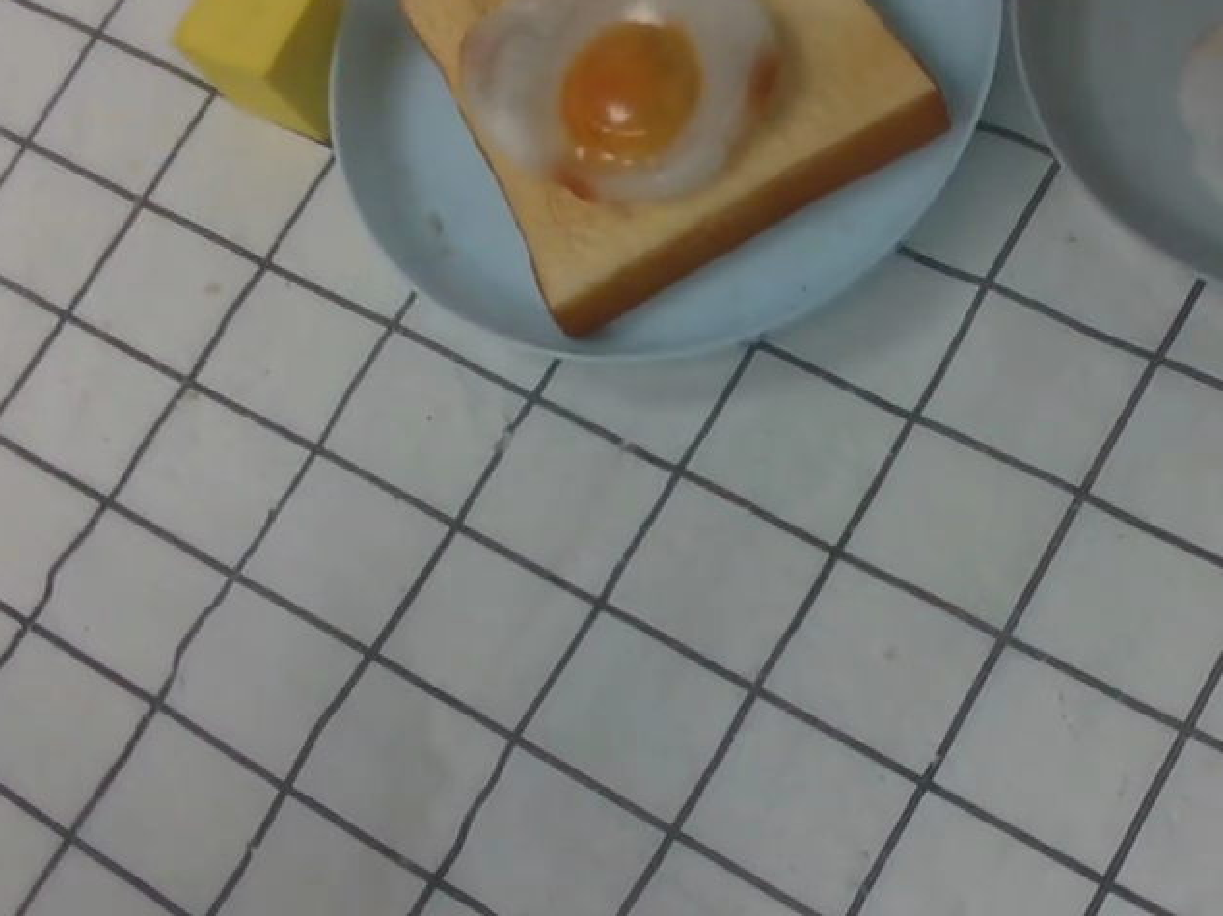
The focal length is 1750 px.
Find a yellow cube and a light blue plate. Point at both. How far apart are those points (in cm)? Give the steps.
Yellow cube: pixel (255, 35), depth ~ 48.3 cm
Light blue plate: pixel (786, 267), depth ~ 46.2 cm
Difference in the image plane ~ 16.1 cm
Depth difference = 48.3 - 46.2 = 2.1 cm
Total distance = sqrt(difference in the image plane**2 + depth difference**2) = sqrt(16.1**2 + 2.1**2) = 16.2 cm
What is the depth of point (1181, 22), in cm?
45.6
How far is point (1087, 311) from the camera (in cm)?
44.1
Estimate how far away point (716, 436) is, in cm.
45.4
